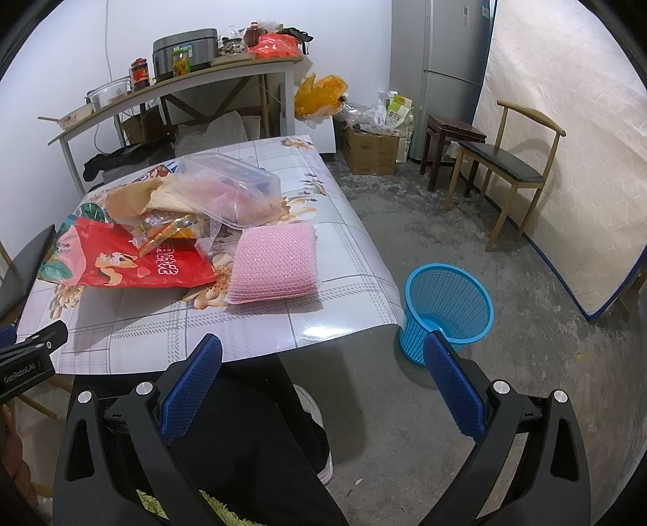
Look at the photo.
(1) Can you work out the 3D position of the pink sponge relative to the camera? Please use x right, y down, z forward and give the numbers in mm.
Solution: (-43, -4, 234)
